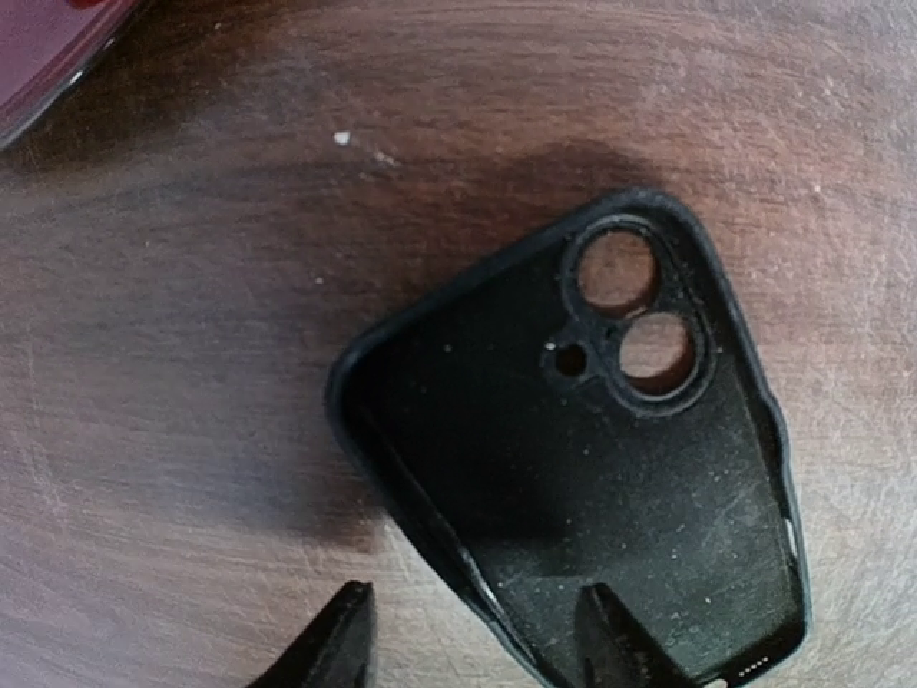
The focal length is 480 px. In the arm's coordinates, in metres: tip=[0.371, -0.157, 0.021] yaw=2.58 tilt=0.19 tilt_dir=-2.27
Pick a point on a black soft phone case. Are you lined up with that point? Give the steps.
Black soft phone case: at (552, 490)
Where the gripper would land: (475, 575)
Offset right in the picture ≈ 0.016 m
Offset up in the picture ≈ 0.023 m
Picture right, in the arm's axes = (cos(yaw), sin(yaw)) = (cos(2.58), sin(2.58)) = (-0.846, 0.533)
Picture up, in the arm's axes = (-sin(yaw), cos(yaw)) = (-0.533, -0.846)
Move = offset right × picture right + offset up × picture up = 0.016 × (-0.846, 0.533) + 0.023 × (-0.533, -0.846) = (-0.026, -0.011) m
Goal = tip + move = (0.371, -0.157) + (-0.026, -0.011) = (0.345, -0.168) m
Length of the move = √((-0.026)² + (-0.011)²) = 0.028 m
Lined up (within 0.02 m)? 0.028 ≥ 0.02, so no
